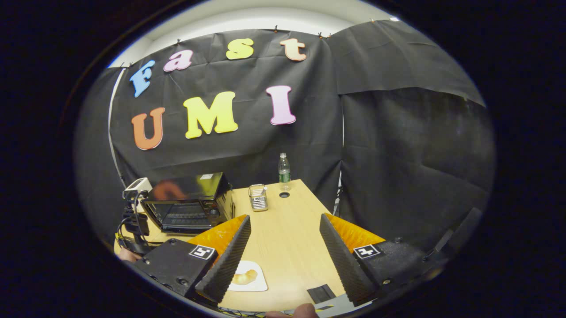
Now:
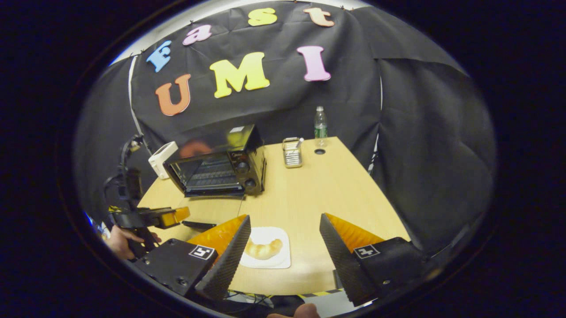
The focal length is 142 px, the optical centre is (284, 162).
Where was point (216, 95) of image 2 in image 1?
[186, 135]
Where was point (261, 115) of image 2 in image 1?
[230, 159]
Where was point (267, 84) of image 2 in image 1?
[235, 127]
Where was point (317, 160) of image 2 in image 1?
[282, 203]
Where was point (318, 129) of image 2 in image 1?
[282, 175]
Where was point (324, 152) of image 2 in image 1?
[289, 195]
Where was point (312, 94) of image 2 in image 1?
[278, 138]
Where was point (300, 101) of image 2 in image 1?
[266, 146]
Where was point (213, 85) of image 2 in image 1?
[185, 123]
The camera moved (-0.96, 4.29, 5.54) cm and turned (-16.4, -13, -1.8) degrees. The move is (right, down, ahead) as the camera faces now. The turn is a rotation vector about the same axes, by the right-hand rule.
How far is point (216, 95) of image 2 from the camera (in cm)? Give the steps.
Match in image 1: (186, 135)
Lens distortion: too large to triangulate
Depth by eye ~ 73.0 cm
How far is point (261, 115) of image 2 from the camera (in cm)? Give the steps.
Match in image 1: (230, 159)
Lens distortion: too large to triangulate
Depth by eye ~ 82.5 cm
